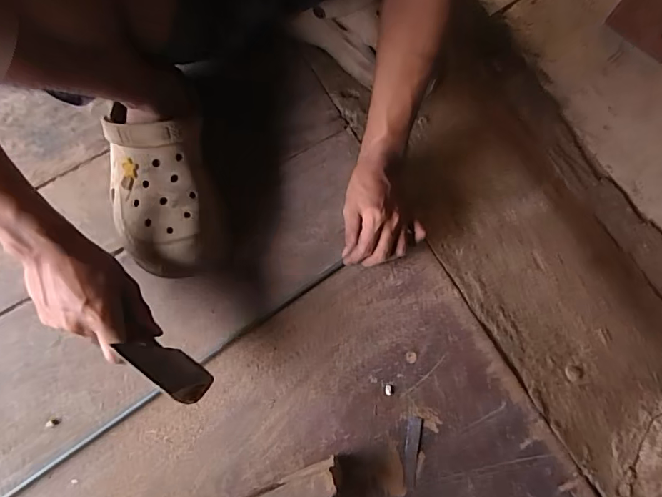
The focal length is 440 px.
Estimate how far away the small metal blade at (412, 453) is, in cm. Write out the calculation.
Edge pixels: (417, 416), (407, 488)
Real size ~ 7.9 cm
Size in pixels = sqrt((417 - 407)**2 + (488 - 416)**2) = 73 px
Distance = focal length * real size / size in pixels = 440 * 7.9 / 73 = 47.6 cm
